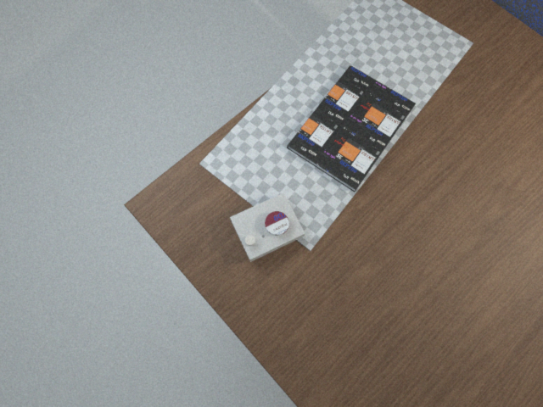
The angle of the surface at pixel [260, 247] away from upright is 90°.
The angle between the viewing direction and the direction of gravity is 18°.
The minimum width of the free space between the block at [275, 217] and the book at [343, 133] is 8.8 centimetres.
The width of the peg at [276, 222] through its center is 4.4 centimetres.
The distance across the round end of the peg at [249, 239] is 1.8 centimetres.
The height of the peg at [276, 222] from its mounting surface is 1.0 centimetres.
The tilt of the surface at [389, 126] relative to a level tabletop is 0°.
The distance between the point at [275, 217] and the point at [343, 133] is 22.8 centimetres.
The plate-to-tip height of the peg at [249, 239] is 1.1 centimetres.
